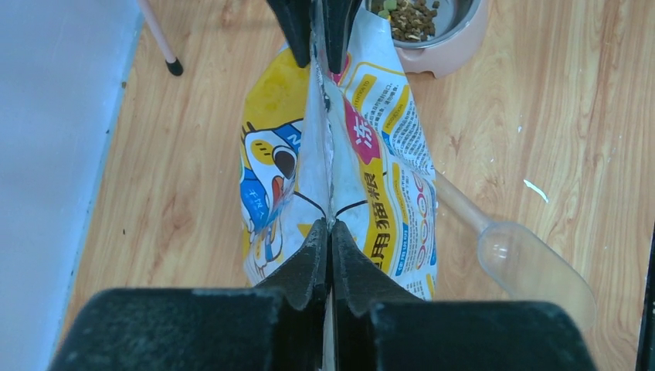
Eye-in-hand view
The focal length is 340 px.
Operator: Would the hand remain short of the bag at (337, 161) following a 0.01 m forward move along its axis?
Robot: yes
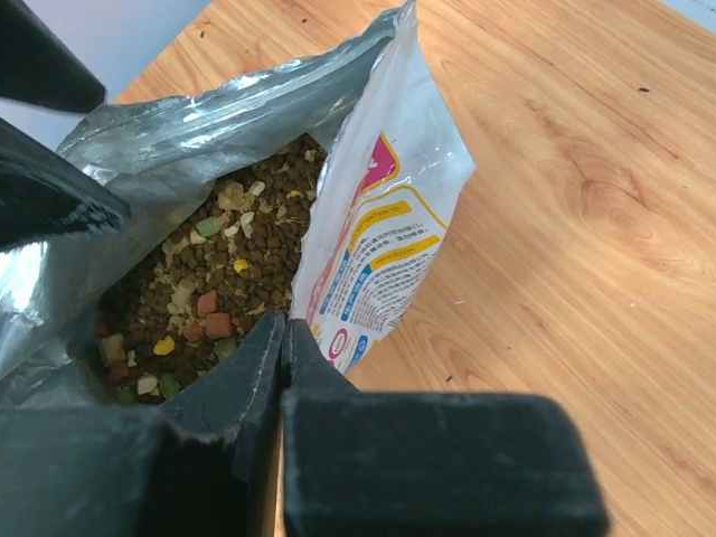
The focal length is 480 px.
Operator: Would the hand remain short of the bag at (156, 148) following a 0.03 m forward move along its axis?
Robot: yes
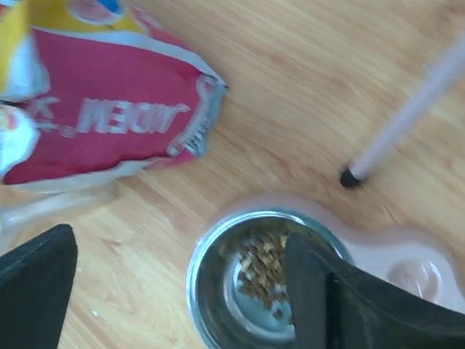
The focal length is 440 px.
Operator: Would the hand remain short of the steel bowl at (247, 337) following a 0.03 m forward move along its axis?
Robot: yes
